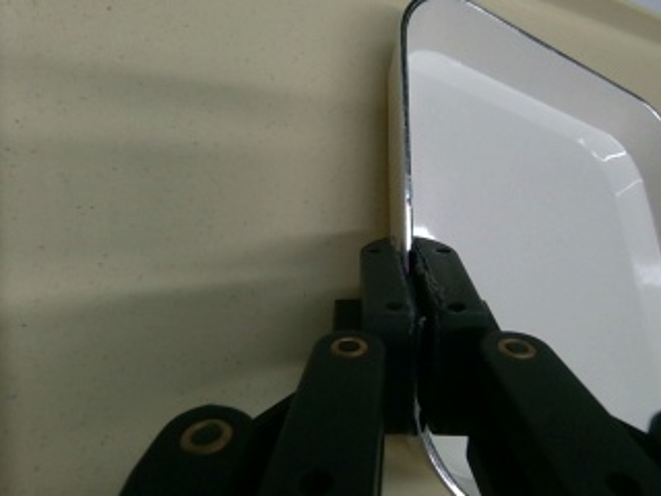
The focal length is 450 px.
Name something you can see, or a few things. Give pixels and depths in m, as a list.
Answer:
- dish [548, 238]: 0.162 m

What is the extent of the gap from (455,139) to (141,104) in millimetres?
98

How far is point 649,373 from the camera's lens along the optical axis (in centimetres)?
16.8

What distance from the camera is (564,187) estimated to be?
0.174 meters

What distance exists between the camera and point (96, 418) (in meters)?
0.093

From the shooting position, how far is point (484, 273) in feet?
0.456

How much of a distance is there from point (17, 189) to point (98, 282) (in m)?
0.025

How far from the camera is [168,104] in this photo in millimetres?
118

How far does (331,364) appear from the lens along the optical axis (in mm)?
66

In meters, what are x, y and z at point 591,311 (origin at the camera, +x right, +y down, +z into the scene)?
(0.099, 0.024, 0.162)

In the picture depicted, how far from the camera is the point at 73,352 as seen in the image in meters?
0.095

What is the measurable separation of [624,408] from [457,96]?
132 mm

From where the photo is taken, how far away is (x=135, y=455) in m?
0.094

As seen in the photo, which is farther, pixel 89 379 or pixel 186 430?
pixel 89 379

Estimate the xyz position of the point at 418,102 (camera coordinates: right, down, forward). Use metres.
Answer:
(0.030, -0.049, 0.148)

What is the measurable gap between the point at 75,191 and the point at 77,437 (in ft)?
0.169

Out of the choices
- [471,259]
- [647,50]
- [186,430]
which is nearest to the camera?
[186,430]

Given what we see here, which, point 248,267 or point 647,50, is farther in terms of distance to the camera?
point 647,50
